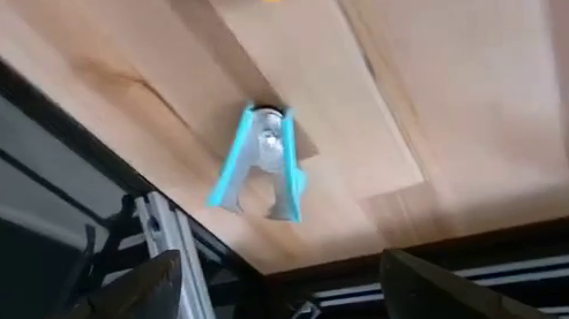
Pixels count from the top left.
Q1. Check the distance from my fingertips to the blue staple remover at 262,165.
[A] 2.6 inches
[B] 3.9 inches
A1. [A]

